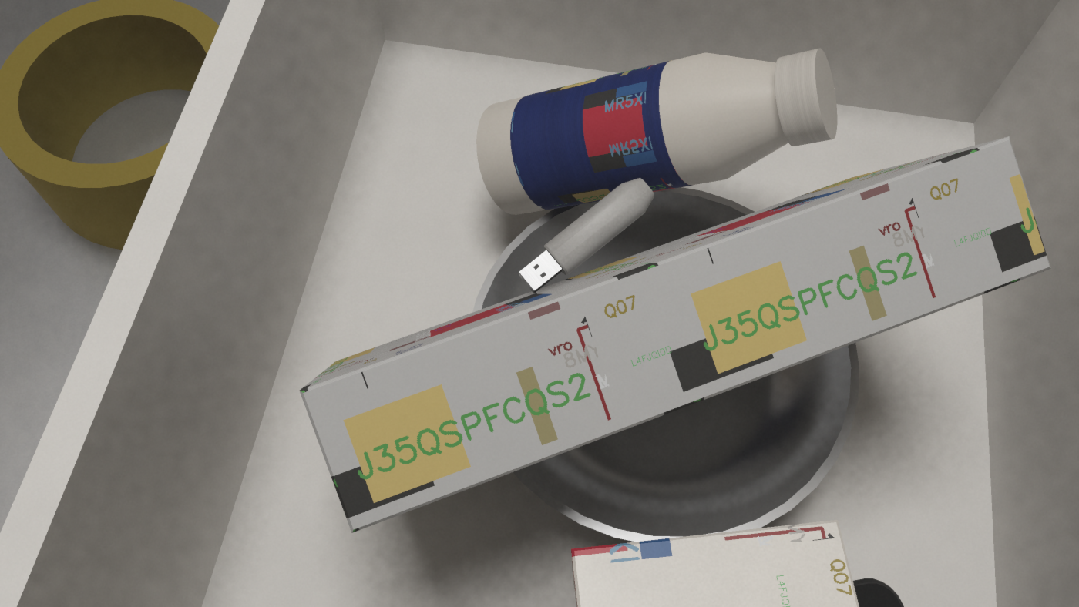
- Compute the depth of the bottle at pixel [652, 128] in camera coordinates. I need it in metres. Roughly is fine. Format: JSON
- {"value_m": 0.31}
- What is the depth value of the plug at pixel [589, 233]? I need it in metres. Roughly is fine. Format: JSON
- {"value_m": 0.30}
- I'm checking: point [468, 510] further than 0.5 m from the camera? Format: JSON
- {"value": false}
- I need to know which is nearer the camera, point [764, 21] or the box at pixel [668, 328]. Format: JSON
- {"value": "box at pixel [668, 328]"}
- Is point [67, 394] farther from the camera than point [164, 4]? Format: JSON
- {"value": false}
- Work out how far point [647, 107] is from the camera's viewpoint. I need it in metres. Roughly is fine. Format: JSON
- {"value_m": 0.31}
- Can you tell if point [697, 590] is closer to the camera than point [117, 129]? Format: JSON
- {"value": true}
